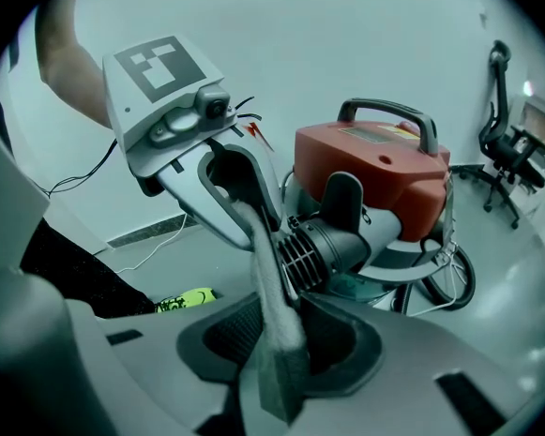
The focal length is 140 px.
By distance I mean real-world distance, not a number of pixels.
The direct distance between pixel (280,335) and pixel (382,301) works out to 46.0 centimetres.
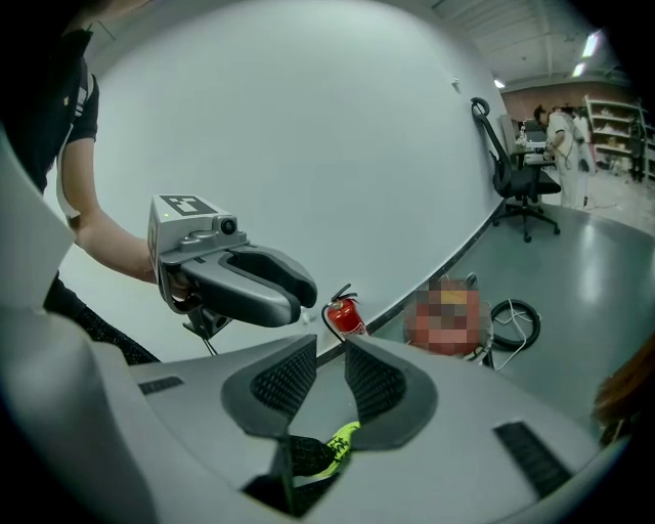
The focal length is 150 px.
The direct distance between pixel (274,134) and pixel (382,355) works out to 69.1 centimetres.
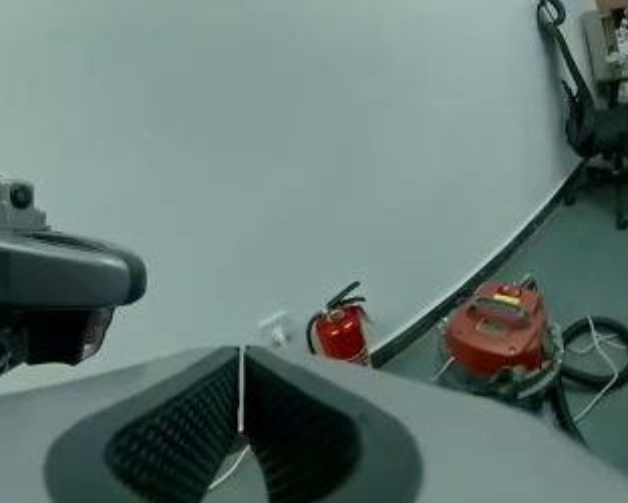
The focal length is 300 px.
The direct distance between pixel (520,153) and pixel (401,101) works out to 81.5 centimetres.
